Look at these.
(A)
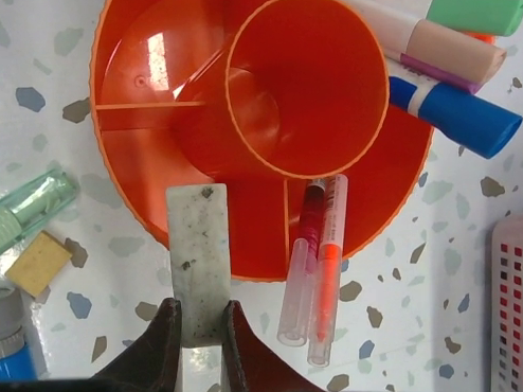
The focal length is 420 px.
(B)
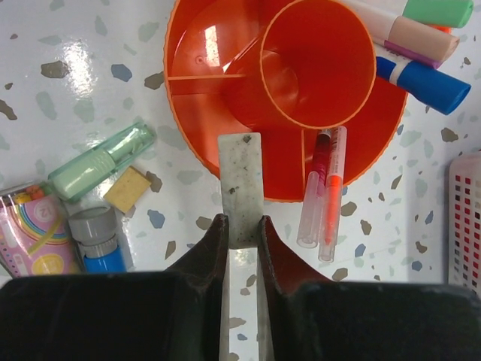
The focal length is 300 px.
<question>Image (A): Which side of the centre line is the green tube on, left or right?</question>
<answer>right</answer>
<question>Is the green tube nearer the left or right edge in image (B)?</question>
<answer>right</answer>
